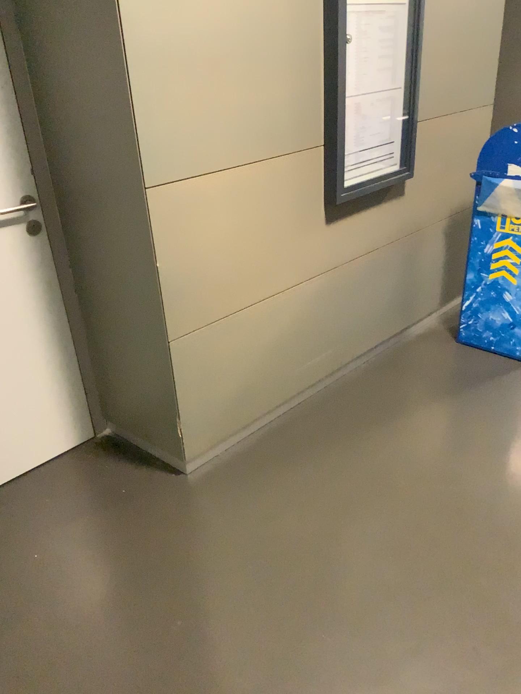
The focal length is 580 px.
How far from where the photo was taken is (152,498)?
6.87 ft

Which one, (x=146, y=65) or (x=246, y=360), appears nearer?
(x=146, y=65)

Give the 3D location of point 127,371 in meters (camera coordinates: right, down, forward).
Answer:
(-0.49, 0.12, 2.15)

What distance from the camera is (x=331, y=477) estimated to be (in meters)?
2.15

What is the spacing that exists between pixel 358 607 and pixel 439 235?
1.98 metres

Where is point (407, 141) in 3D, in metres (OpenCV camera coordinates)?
(0.64, -0.86, 2.51)

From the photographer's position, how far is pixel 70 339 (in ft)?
7.28

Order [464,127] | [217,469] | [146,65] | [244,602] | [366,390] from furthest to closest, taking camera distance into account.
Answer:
[464,127]
[366,390]
[217,469]
[244,602]
[146,65]

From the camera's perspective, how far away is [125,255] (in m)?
1.87

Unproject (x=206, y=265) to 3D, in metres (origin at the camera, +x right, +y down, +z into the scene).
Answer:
(-0.18, -0.25, 1.95)

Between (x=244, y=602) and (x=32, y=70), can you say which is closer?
(x=244, y=602)

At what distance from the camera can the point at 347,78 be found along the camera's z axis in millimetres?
2141

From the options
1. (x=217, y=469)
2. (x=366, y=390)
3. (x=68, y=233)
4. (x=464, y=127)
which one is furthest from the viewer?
(x=464, y=127)

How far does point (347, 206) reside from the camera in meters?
2.35

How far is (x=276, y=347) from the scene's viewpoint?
92.6 inches

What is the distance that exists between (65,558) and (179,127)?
139cm

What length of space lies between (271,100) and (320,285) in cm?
78

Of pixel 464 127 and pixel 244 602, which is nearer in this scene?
pixel 244 602

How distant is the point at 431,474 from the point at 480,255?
115cm

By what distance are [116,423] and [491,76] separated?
8.09 ft

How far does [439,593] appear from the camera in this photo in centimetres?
168

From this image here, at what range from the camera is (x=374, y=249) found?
2.63 meters

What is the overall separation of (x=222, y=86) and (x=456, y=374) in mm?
1696
